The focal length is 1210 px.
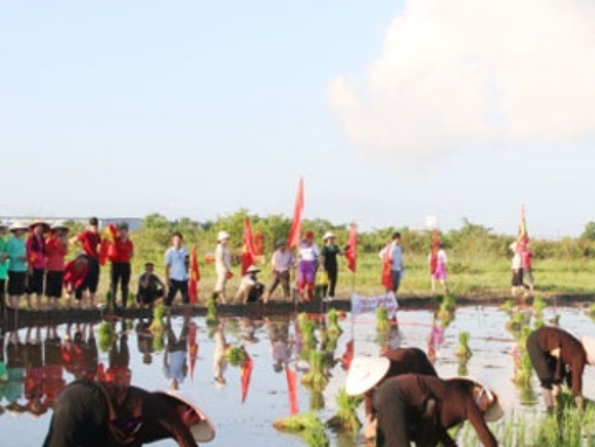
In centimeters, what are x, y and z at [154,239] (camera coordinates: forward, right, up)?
(4219, -493, -58)

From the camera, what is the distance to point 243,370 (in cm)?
1294

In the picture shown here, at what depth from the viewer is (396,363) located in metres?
7.55

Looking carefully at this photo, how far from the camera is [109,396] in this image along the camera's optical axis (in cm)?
594

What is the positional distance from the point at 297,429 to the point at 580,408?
7.07 ft

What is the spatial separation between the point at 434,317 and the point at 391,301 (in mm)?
4844

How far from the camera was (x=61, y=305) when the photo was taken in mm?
18563

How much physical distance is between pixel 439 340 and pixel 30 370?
20.7 ft

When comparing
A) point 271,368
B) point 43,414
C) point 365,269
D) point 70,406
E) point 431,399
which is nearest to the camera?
point 70,406

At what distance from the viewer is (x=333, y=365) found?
13.5m

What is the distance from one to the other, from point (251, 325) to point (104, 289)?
521 cm

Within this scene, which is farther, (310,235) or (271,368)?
(310,235)

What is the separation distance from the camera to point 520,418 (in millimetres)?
8909

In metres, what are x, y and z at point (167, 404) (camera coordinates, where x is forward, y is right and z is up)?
(6.12, -0.66, -0.91)

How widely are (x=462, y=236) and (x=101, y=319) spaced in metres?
35.4

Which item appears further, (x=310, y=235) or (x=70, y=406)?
(x=310, y=235)

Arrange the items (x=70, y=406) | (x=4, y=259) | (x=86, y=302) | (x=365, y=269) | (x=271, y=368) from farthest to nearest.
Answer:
(x=365, y=269) > (x=86, y=302) > (x=4, y=259) > (x=271, y=368) > (x=70, y=406)

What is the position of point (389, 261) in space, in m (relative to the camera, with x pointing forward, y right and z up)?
(22.20, 1.70, -0.70)

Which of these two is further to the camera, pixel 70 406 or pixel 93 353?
pixel 93 353

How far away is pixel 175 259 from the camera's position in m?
18.8

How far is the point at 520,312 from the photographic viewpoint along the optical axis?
19.1 m

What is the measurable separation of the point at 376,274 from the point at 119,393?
25080 millimetres

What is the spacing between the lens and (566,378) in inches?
390
